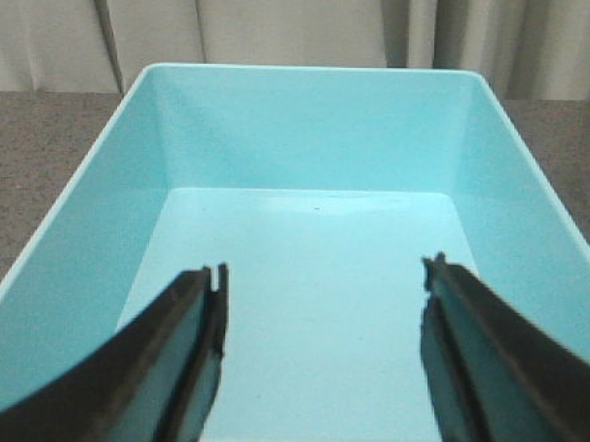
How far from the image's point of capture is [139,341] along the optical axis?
0.300 ft

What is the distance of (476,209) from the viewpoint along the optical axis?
433mm

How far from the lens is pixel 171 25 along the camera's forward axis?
627 mm

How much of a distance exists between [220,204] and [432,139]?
0.165m

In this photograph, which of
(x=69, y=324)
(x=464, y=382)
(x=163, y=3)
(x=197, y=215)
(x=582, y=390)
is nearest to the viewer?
(x=582, y=390)

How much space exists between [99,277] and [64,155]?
9.41 inches

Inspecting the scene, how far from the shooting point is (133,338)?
9.2 centimetres

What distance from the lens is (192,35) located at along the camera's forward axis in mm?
637

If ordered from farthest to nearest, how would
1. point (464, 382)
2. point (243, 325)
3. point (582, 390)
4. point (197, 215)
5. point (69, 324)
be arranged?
point (197, 215) → point (243, 325) → point (69, 324) → point (464, 382) → point (582, 390)

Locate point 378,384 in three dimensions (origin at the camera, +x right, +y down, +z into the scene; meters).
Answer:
(0.044, 0.085, 0.351)

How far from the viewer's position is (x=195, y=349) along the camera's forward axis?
0.351 feet

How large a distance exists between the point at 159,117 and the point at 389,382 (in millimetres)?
247

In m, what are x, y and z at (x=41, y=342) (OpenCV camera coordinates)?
(-0.106, 0.050, 0.287)

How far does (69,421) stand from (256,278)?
0.349 m

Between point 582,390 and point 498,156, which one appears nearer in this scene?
point 582,390

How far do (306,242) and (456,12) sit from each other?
1.092 ft

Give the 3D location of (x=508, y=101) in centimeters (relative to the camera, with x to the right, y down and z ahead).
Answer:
(22.2, -12.4, 66.5)

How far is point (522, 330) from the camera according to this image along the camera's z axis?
9.1 cm

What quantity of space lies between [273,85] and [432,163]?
0.133m

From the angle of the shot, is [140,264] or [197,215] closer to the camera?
[140,264]

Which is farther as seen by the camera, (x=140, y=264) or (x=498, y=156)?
(x=140, y=264)

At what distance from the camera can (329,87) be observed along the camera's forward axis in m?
0.460

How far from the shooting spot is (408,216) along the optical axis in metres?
0.480
